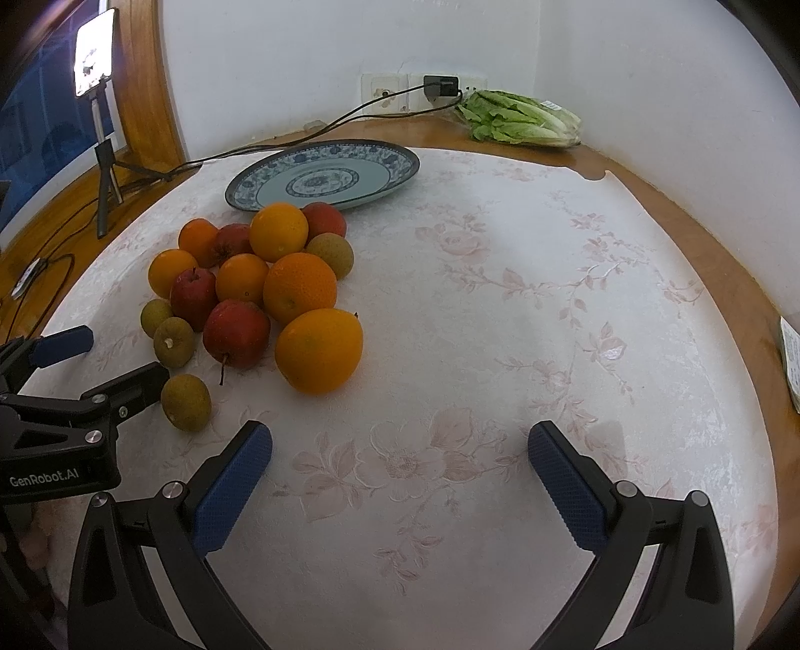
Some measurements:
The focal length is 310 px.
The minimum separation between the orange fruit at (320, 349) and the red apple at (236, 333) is 1 cm.
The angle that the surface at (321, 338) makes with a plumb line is 77 deg.
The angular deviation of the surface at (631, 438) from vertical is 90 deg.
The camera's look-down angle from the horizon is 50 deg.
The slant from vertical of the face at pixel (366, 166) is 86 deg.
